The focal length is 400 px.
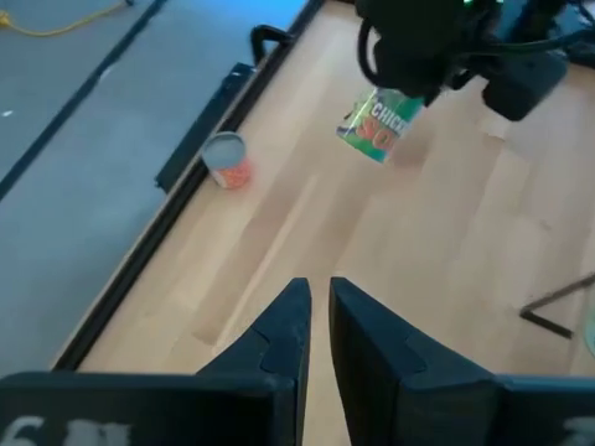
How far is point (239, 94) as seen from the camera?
2.195ft

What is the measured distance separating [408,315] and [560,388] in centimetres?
50.8

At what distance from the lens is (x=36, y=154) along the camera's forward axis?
1.693 m

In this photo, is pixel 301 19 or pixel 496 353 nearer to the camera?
pixel 496 353

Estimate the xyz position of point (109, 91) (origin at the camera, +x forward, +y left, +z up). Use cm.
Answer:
(182.8, 87.8, 61.7)

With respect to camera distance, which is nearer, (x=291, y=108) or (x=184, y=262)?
(x=184, y=262)

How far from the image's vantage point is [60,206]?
1.571 metres

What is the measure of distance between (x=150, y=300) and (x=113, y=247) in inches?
41.45

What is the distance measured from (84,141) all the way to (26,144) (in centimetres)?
27.7

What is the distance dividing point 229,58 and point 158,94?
1.229 feet

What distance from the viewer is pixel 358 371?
77mm

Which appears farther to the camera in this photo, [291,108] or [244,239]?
[291,108]

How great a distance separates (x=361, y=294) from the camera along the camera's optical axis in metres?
0.096

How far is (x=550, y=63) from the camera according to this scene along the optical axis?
0.334m

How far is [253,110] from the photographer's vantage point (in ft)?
2.208

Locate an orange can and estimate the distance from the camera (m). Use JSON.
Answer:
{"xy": [228, 157], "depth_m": 0.571}

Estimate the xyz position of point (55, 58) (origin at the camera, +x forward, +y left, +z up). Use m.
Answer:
(1.946, 1.217, 0.825)

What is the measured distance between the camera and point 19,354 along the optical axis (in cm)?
131.7
